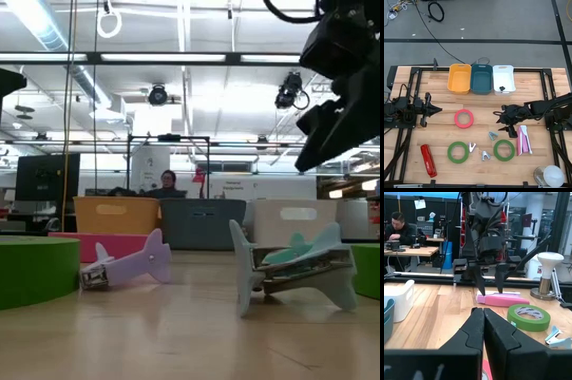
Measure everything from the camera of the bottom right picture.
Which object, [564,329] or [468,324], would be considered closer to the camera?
[468,324]

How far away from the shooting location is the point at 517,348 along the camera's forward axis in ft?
0.191

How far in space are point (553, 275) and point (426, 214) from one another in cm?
460.4

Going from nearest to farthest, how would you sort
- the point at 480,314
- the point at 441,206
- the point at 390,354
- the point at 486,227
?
the point at 390,354, the point at 480,314, the point at 486,227, the point at 441,206

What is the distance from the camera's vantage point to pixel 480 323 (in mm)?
81

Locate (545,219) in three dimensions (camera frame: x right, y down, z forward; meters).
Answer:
(1.457, -1.429, 3.737)

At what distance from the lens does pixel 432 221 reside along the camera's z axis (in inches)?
175.98

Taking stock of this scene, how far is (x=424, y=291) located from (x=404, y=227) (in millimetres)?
2061

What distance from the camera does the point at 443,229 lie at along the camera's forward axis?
172.82 inches

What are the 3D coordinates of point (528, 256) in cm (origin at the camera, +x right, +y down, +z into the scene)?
(21.4, -12.6, 73.4)

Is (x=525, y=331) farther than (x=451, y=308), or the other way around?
(x=451, y=308)

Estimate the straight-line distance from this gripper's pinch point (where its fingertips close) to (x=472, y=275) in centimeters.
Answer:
34.7

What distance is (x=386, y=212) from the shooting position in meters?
4.388

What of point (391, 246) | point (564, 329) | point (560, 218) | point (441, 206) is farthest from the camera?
point (441, 206)

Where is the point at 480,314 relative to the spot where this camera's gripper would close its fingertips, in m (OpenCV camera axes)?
(-0.003, -0.005, -0.017)

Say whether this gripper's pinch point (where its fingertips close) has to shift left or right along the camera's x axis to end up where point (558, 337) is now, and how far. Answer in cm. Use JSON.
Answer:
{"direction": "right", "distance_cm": 19.8}

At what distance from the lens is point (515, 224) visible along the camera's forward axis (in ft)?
12.505

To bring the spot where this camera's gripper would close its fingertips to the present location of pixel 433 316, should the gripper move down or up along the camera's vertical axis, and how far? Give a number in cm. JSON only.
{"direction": "down", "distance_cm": 6.7}

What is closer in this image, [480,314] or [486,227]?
[480,314]

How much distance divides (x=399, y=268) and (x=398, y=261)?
11.2 centimetres

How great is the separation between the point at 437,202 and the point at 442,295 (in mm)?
4521

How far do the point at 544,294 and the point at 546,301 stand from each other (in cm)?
3.4

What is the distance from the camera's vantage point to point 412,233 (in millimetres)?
2373

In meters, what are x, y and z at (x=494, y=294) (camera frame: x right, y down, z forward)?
(0.057, 0.029, 0.600)

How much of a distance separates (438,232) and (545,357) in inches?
185.57

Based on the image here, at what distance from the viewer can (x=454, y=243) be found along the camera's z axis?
4400 millimetres

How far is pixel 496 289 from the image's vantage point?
740 millimetres
